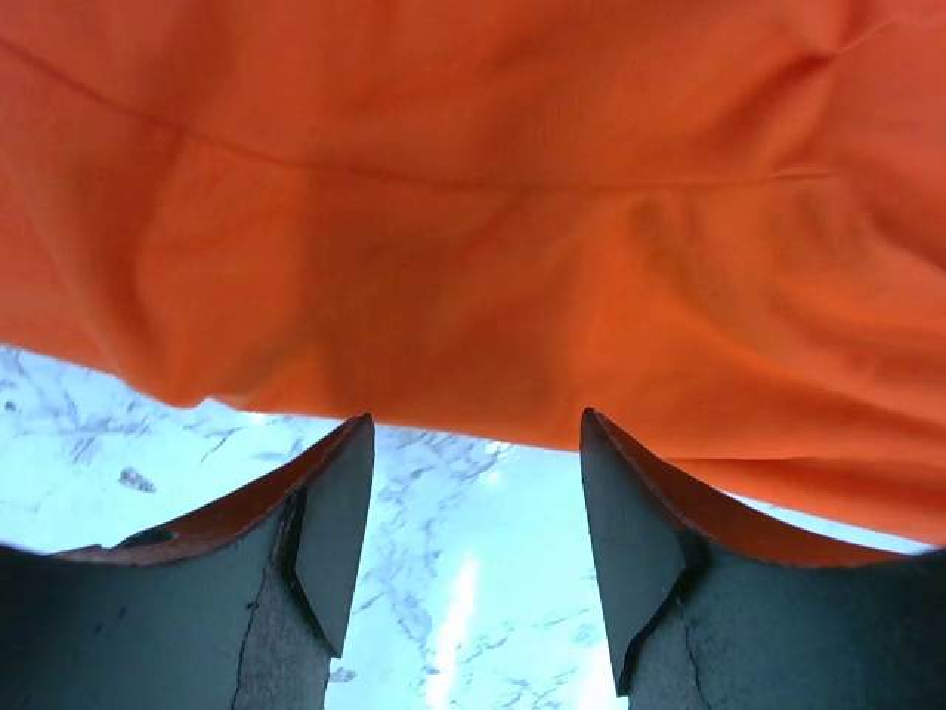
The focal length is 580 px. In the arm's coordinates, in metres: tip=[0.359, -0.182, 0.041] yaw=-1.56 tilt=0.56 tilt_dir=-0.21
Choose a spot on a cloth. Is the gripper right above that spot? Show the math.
Cloth: pixel (494, 218)
Going straight down, the gripper lands at: (469, 409)
Gap right in the picture ≈ 0.008 m
Gap up in the picture ≈ 0.051 m
Picture right, in the arm's axes = (cos(yaw), sin(yaw)) = (cos(-1.56), sin(-1.56)) = (0.011, -1.000)
Picture up, in the arm's axes = (-sin(yaw), cos(yaw)) = (1.000, 0.011)
Move = gap right × picture right + gap up × picture up = 0.008 × (0.011, -1.000) + 0.051 × (1.000, 0.011) = (0.051, -0.007) m
New position = tip + move = (0.359, -0.182) + (0.051, -0.007) = (0.410, -0.189) m
Length of the move = √(0.051² + (-0.007)²) = 0.051 m
Lined up (within 0.02 m)? 0.051 ≥ 0.02, so no
